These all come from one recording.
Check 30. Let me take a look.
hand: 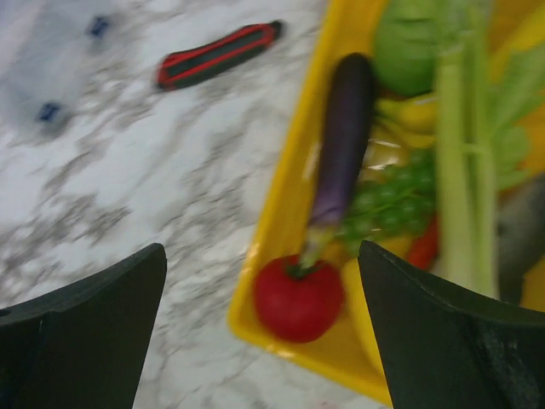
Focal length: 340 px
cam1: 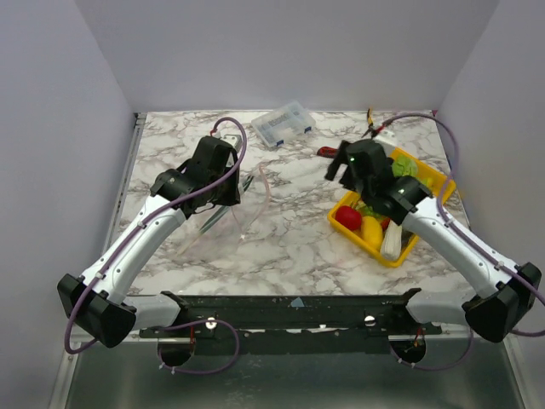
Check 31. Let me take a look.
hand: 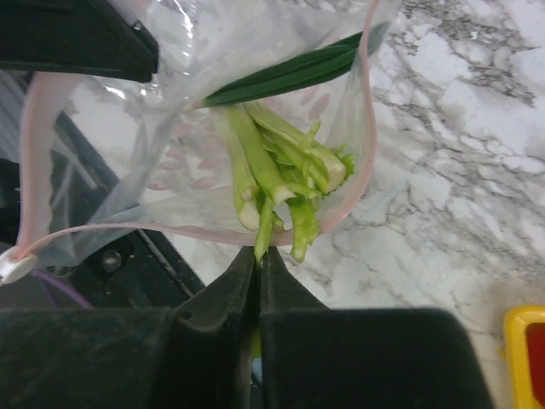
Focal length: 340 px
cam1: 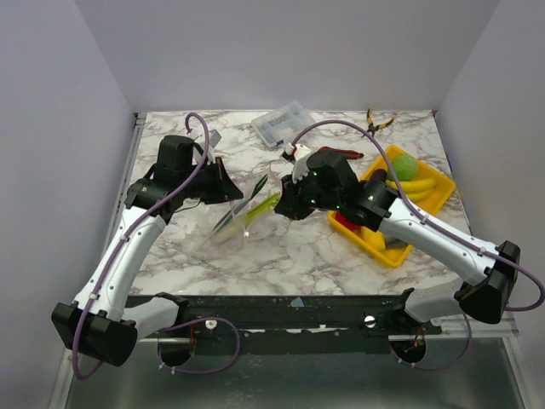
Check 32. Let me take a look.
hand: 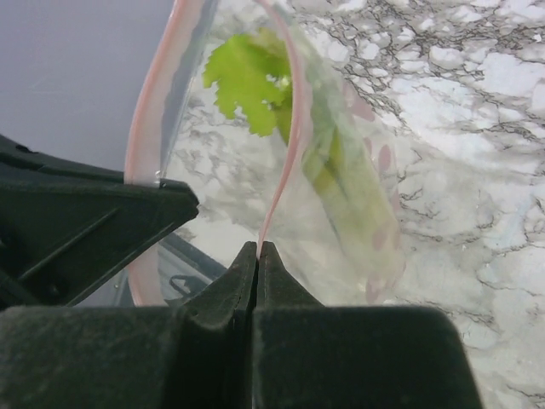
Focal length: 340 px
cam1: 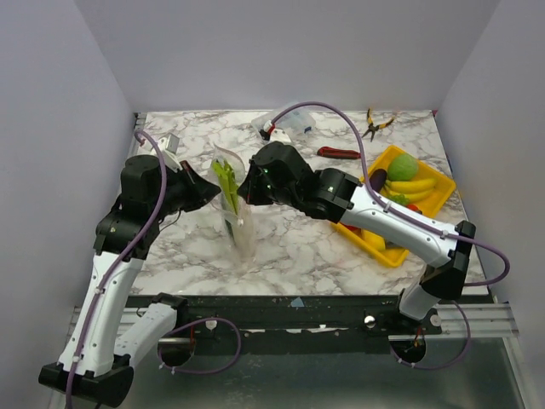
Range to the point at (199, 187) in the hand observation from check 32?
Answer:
approx. 568 millimeters
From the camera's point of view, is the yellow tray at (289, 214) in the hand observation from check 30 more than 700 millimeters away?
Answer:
no
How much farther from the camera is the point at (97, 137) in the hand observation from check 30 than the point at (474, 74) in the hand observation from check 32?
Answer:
56 millimeters
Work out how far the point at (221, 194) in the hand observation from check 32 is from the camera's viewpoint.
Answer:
approx. 543 millimeters
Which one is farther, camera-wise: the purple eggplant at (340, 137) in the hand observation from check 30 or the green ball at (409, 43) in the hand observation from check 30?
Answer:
the purple eggplant
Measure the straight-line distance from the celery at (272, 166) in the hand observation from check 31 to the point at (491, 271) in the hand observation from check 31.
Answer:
approx. 269 millimeters
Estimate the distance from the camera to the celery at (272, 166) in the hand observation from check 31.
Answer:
approx. 165 millimeters
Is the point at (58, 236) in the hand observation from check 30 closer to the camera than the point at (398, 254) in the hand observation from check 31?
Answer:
no
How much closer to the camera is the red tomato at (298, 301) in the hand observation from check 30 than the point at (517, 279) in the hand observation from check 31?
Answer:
41 millimeters
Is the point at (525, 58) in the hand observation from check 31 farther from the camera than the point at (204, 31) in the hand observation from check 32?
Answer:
no
